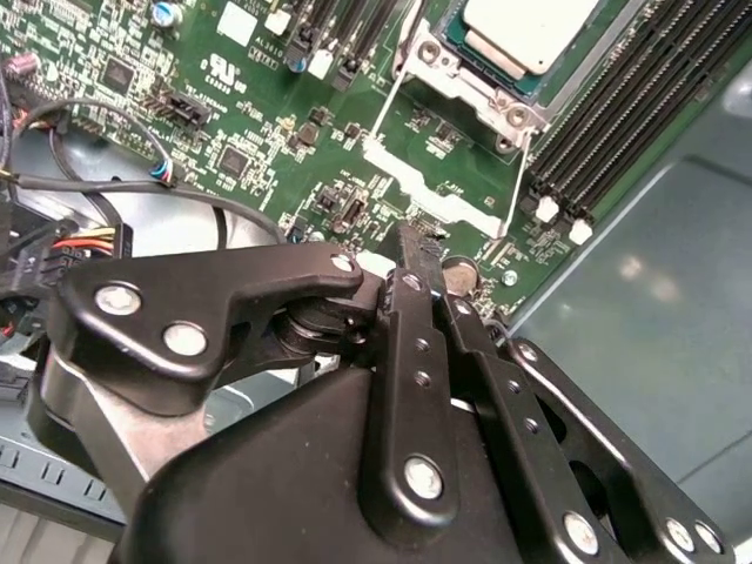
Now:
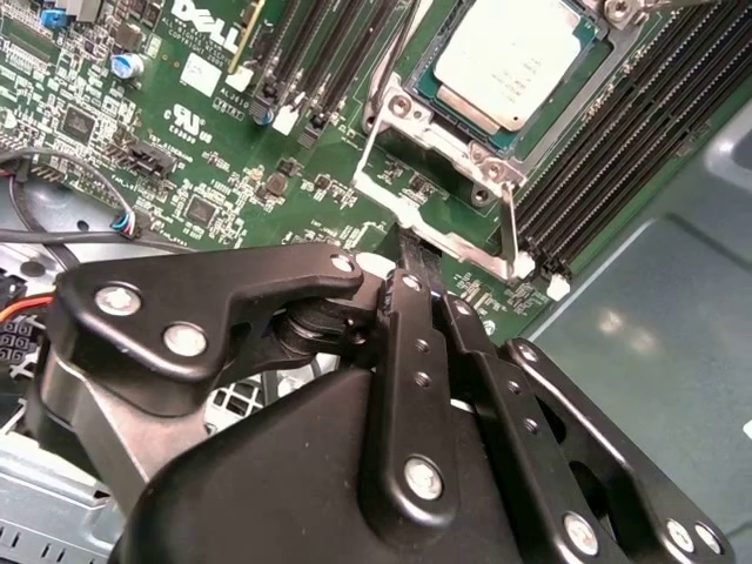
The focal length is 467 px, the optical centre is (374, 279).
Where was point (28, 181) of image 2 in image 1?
[68, 133]
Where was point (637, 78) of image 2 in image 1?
[658, 21]
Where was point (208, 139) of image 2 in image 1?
[243, 89]
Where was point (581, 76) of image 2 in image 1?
[603, 22]
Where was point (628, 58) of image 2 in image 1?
[648, 2]
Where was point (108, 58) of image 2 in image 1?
[148, 8]
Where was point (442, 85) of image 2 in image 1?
[470, 30]
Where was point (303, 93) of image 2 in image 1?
[336, 40]
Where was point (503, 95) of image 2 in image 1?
[530, 37]
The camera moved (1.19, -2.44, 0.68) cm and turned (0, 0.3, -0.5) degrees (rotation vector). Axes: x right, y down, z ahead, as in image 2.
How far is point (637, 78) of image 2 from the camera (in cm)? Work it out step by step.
Same point in image 1: (658, 21)
Lens distortion: small
Without the rotation = (658, 21) rotated by (0, -0.3, 0.5) degrees = (657, 24)
Parallax in y = 24 − 78 = -54 px
Pixels from centre = 24 − 279 = -255 px
Depth = (focal length × move down − pixels from centre × move ahead) / parallax = (467 × (-2.44) − (-255) × 0.68) / (-54) = (-1139.48 − (-173.4)) / (-54) = -966.08 / (-54) = 17.9 cm
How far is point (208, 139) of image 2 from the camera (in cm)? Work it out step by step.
Same point in image 1: (243, 89)
Lens distortion: small
Without the rotation = (243, 89) rotated by (0, -0.3, 0.5) degrees = (242, 88)
Parallax in y = 88 − 139 = -51 px
Pixels from centre = 88 − 279 = -191 px
Depth = (focal length × move down − pixels from centre × move ahead) / parallax = (467 × (-2.44) − (-191) × 0.68) / (-51) = (-1139.48 − (-129.88)) / (-51) = -1009.6 / (-51) = 19.8 cm
